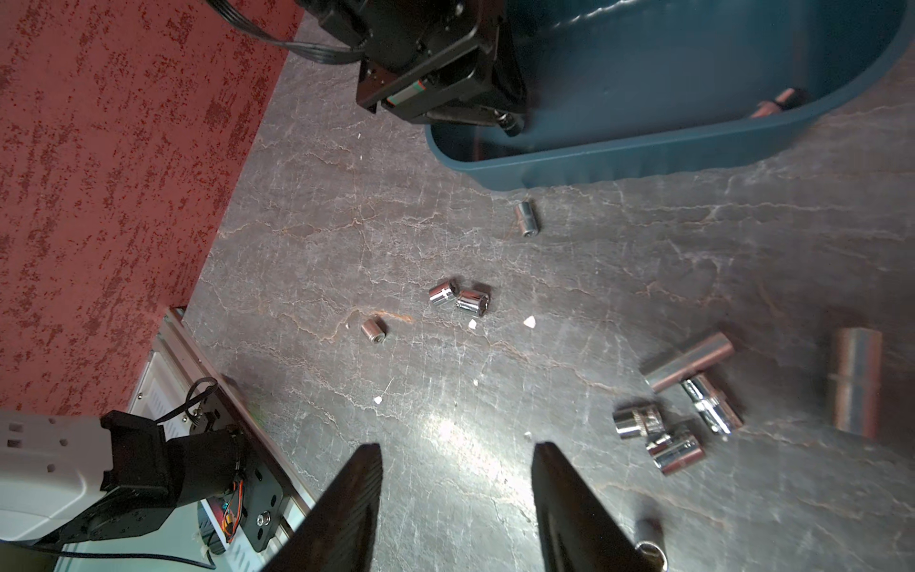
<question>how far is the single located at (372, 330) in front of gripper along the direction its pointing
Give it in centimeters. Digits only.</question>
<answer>19.0</answer>
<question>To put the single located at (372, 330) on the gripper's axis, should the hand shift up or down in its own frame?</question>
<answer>down</answer>
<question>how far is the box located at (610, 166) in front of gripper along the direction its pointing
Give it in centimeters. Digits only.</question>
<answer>15.1</answer>
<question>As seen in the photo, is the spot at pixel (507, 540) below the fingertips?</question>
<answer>yes</answer>
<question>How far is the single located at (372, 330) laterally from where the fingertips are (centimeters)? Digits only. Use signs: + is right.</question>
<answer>-7.6</answer>
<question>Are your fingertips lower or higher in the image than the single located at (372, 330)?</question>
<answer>lower</answer>
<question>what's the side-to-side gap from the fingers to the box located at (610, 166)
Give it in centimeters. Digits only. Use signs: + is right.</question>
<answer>9.9</answer>
